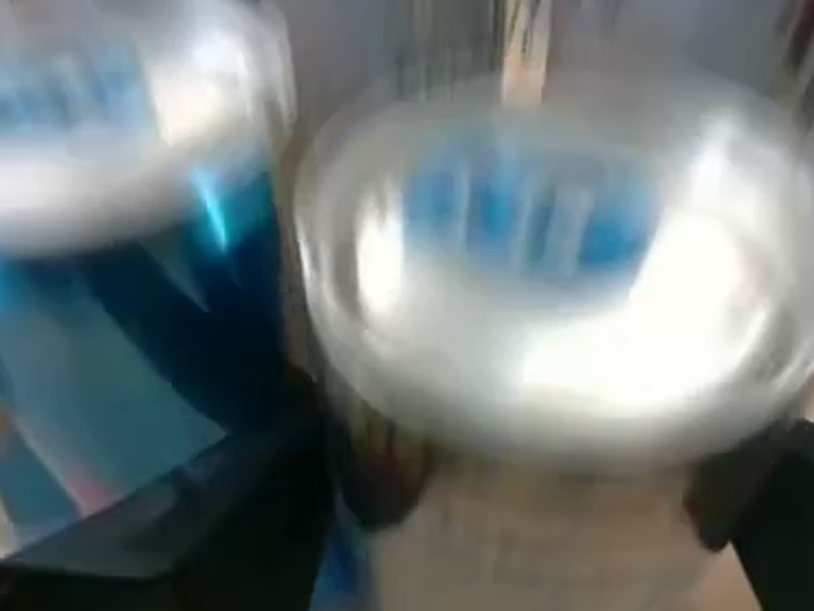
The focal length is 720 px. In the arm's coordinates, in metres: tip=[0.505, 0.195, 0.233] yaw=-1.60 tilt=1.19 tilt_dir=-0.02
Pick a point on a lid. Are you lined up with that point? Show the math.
Lid: at (575, 286)
Where the gripper would land if lowered vertically: (525, 416)
Gap right in the image ≈ 0.004 m
Gap up in the image ≈ -0.005 m (as if seen from straight overhead; perspective puts the point's pixel above the landing spot)
Image right, in the arm's axes = (cos(yaw), sin(yaw)) = (cos(-1.60), sin(-1.60)) = (-0.029, -1.000)
Image up, in the arm's axes = (-sin(yaw), cos(yaw)) = (1.000, -0.029)
Move = gap right × image right + gap up × image up = 0.004 × (-0.029, -1.000) + (-0.005) × (1.000, -0.029) = (-0.005, -0.004) m
Goal = tip + move = (0.505, 0.195) + (-0.005, -0.004) = (0.500, 0.191) m
Length of the move = √((-0.005)² + (-0.004)²) = 0.006 m
Lined up (within 0.02 m)? 0.006 < 0.02, so yes
